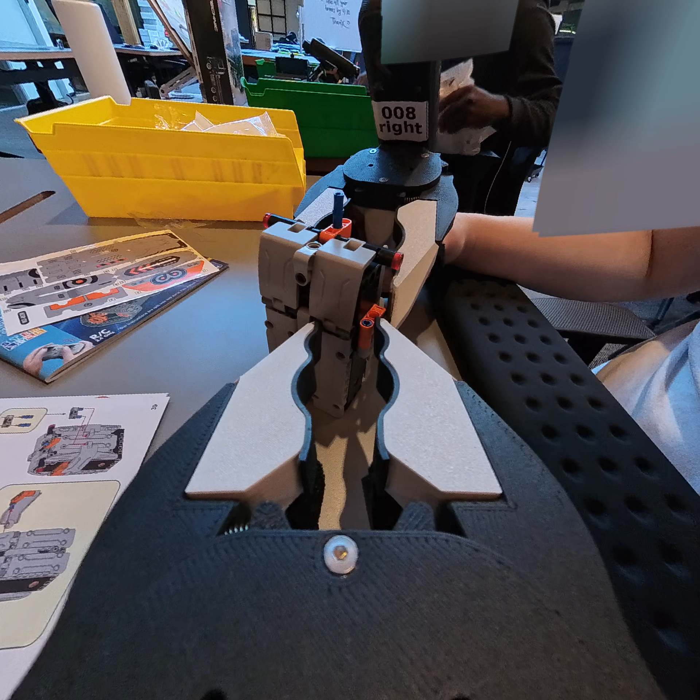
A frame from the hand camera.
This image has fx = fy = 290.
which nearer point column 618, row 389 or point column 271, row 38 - Point column 618, row 389.
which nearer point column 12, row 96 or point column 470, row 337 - Point column 470, row 337.
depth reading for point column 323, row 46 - 0.73 m.
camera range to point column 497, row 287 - 0.30 m.
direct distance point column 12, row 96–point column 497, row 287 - 6.12 m.
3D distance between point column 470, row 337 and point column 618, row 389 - 0.15 m.
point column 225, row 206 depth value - 0.39 m.
